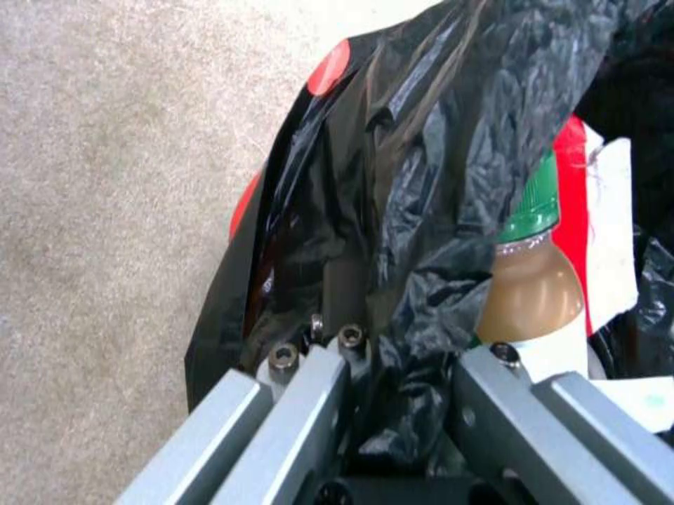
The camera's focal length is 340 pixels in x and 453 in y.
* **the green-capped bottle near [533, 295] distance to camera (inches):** 4.8
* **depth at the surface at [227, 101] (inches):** 18.6
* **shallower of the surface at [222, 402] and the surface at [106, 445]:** surface at [222, 402]
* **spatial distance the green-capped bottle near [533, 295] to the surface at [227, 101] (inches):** 17.6
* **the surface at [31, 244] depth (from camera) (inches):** 11.8
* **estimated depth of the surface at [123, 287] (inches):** 13.2
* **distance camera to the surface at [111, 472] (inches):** 12.2
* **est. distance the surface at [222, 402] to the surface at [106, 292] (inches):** 12.2
